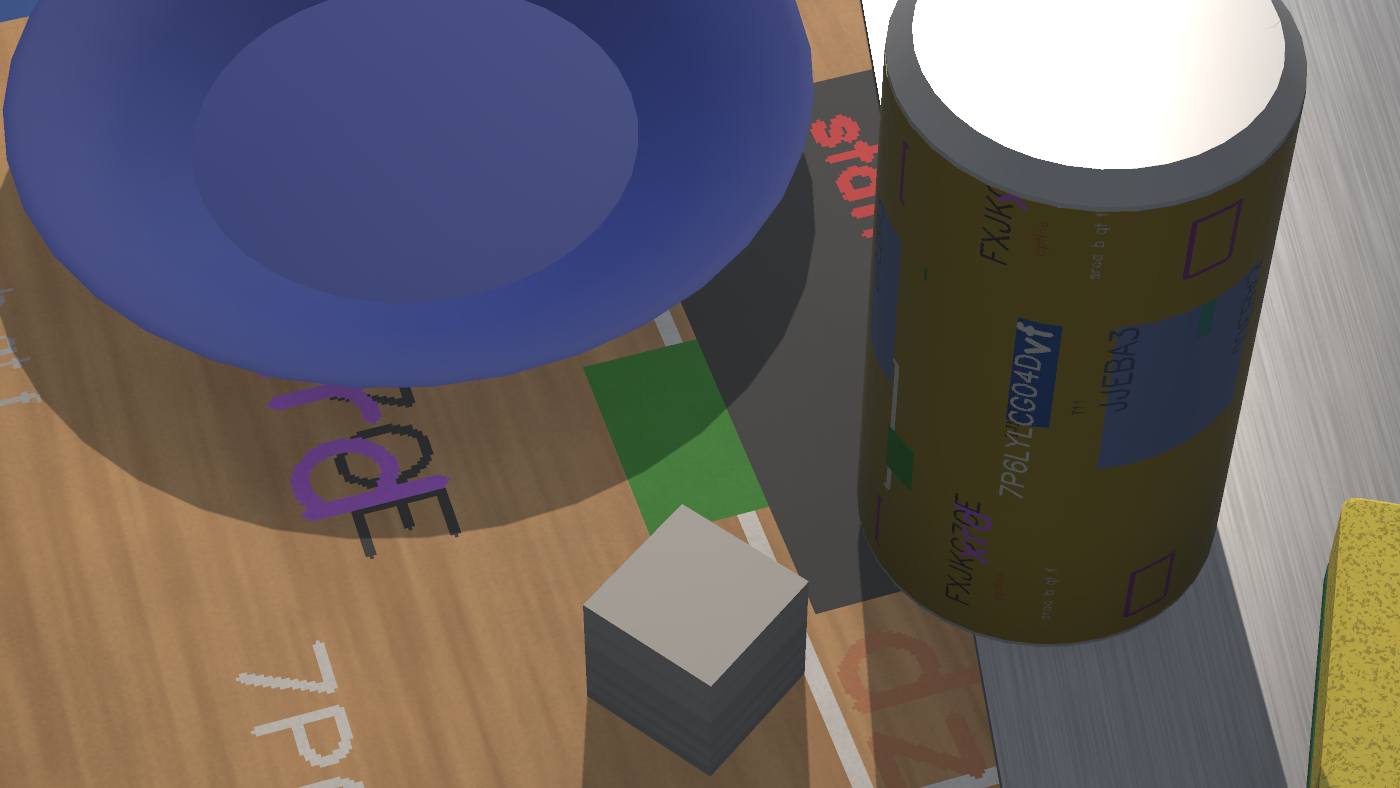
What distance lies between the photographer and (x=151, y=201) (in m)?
0.632

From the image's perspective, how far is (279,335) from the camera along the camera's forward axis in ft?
1.975

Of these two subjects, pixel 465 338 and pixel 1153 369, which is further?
pixel 465 338

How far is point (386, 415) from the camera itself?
60.8 cm

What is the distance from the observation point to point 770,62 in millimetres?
645

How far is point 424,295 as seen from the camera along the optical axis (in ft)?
2.043

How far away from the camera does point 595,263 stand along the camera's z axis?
24.50 inches

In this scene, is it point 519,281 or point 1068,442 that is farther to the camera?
point 519,281

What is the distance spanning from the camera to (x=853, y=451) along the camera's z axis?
0.603 metres

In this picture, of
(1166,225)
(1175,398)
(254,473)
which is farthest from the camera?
(254,473)

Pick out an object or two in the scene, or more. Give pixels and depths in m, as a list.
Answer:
- block [695,639]: 0.541 m

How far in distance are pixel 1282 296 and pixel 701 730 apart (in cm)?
15.8

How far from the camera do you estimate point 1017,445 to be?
0.524 metres

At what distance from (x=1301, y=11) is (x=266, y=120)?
0.720 feet

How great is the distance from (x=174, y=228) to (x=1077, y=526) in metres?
0.197

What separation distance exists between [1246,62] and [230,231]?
22.8cm

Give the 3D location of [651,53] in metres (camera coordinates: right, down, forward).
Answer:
(-0.010, -0.071, 0.661)

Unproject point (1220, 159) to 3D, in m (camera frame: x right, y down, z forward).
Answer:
(0.079, -0.035, 0.481)
